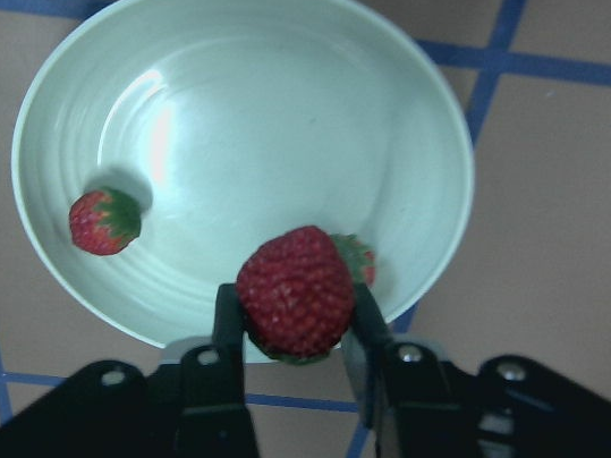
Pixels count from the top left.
<question>What's the minimum gripper opening that fits around the strawberry at column 105, row 214 in inches? Tell me briefly.</question>
<answer>Around 1.2 in across.</answer>
<question>How far into the scene is the strawberry at column 105, row 214, counting from the camera in inches? Tell me briefly.</question>
<answer>Around 9.2 in.</answer>
